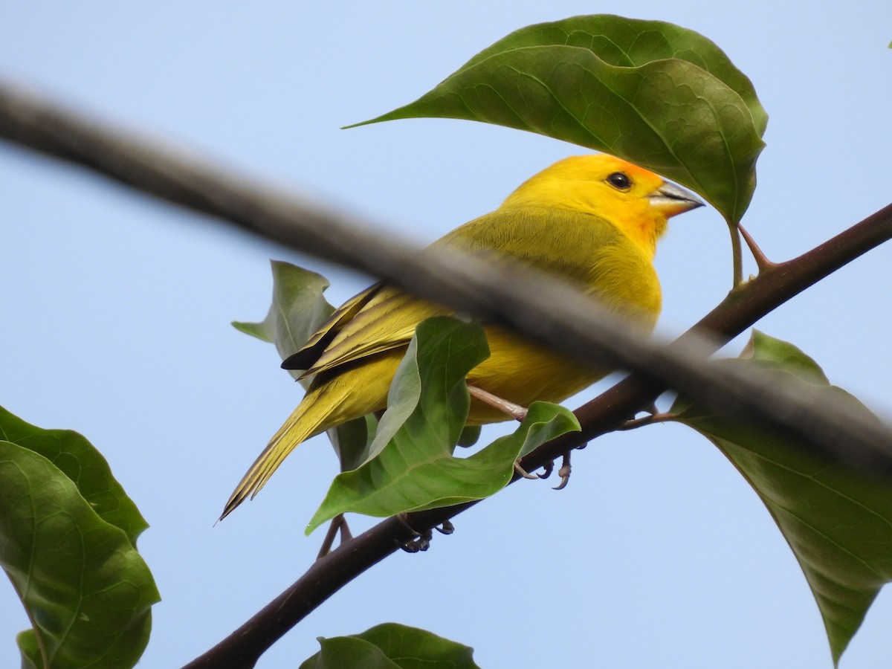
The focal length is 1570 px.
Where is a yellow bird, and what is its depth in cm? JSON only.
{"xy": [527, 229], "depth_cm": 37.9}
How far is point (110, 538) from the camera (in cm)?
24.5
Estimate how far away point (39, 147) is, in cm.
15.6
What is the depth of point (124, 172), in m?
0.156
